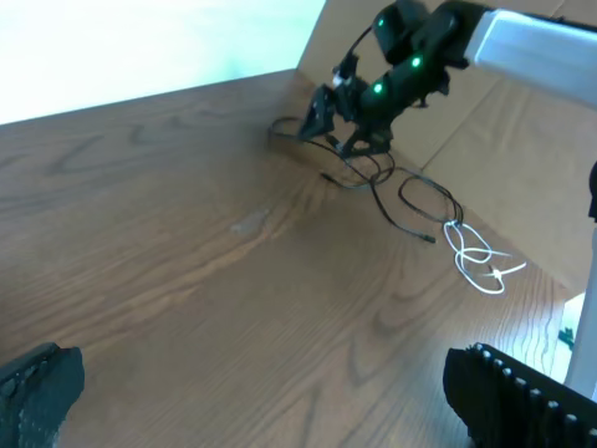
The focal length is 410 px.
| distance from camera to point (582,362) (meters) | 0.39 |
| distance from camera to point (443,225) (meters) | 0.84 |
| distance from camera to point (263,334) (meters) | 0.49 |
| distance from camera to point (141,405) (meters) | 0.38 |
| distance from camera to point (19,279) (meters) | 0.40 |
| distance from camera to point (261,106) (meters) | 0.84 |
